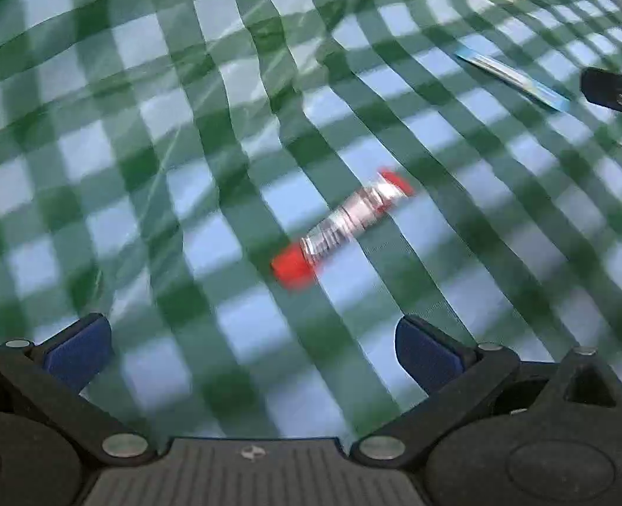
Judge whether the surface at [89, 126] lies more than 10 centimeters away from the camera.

yes

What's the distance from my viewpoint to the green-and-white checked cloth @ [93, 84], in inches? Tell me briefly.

The z-distance from the camera to the green-and-white checked cloth @ [93, 84] is 9.6 inches.

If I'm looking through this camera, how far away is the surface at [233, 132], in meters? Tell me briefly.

Along the camera's viewing axis, the surface at [233, 132] is 0.281 meters out.

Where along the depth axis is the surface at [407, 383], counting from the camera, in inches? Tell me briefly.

The distance between the lens and the surface at [407, 383] is 8.9 inches.

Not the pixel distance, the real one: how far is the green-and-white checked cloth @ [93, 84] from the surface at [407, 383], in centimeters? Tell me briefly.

distance from the green-and-white checked cloth @ [93, 84] to the surface at [407, 383] is roughly 26.3 centimeters

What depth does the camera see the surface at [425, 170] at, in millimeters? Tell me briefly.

The surface at [425, 170] appears at a camera distance of 286 millimeters.

